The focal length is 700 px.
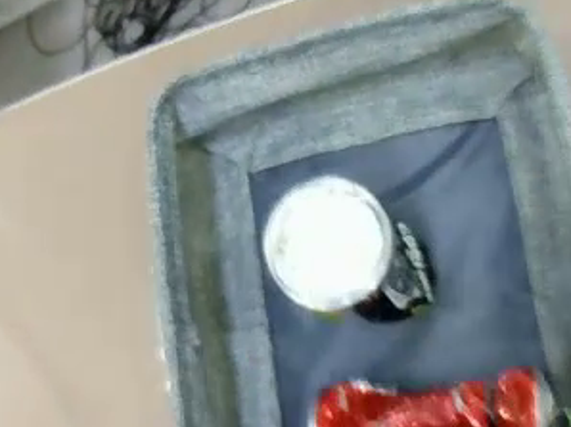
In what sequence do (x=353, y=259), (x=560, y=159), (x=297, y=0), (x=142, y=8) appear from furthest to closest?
1. (x=142, y=8)
2. (x=297, y=0)
3. (x=560, y=159)
4. (x=353, y=259)

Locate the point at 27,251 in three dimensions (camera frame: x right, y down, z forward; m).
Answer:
(-0.196, 0.027, 0.505)

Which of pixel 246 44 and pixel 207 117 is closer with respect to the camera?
pixel 207 117

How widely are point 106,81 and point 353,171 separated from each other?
0.696 feet

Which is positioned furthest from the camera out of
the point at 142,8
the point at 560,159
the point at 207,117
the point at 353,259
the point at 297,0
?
the point at 142,8

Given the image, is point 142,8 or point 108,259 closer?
point 108,259

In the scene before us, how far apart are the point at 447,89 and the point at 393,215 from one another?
0.273 ft

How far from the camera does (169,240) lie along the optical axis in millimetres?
376

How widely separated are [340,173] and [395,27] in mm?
104

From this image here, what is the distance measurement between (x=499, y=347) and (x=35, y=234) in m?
0.343

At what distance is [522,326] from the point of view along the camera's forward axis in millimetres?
373

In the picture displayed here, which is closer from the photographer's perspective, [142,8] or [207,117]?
[207,117]

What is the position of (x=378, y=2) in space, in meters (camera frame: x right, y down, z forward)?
(0.060, -0.142, 0.449)

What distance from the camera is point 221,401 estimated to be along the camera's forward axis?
0.400 m

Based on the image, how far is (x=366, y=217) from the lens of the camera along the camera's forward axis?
0.288m

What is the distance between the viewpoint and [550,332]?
1.199 ft

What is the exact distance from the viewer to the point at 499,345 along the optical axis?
375 mm

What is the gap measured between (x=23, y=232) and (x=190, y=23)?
1.192 meters

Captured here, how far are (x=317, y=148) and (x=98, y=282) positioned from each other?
0.181 m

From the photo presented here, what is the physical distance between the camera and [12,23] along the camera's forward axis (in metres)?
1.847

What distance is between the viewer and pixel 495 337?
0.377 metres

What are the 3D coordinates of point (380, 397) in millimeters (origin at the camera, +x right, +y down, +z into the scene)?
(50, 97, 355)

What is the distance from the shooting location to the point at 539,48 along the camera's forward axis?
327mm
